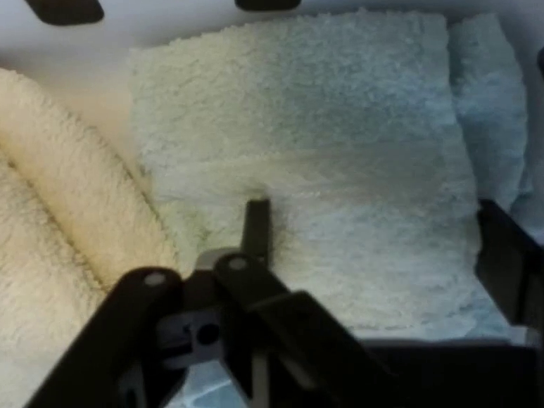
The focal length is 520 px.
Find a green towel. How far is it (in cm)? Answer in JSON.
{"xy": [311, 98], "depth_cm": 15.2}
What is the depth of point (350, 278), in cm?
15.4
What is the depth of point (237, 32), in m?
0.161
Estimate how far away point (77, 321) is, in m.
0.144
